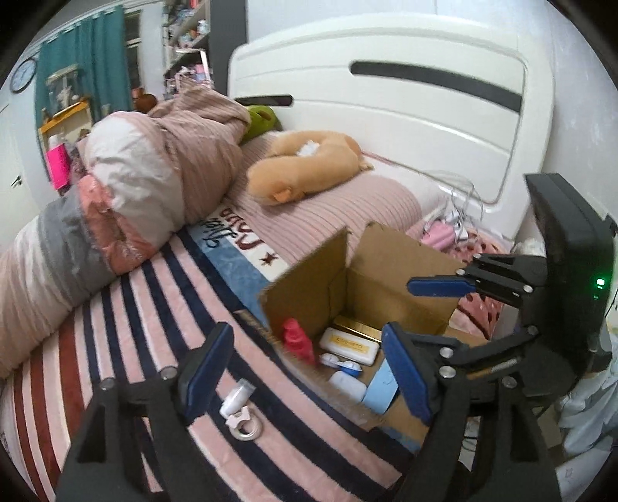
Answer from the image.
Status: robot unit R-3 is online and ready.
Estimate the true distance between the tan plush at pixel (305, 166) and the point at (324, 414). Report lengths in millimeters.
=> 470
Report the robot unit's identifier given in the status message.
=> The robot unit is R-3.
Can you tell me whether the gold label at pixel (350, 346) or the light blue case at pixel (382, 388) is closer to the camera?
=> light blue case
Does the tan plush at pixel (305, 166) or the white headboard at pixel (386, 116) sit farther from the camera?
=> white headboard
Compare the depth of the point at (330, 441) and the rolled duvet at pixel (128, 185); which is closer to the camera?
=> point at (330, 441)
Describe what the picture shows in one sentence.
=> A bed with a striped sheet, a bunched-up duvet and a white headboard holds an open cardboard box of small items, with black and blue robot grippers in the foreground.
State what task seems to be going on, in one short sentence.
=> The robot seems to be moving small items into or out of a box on the bed.
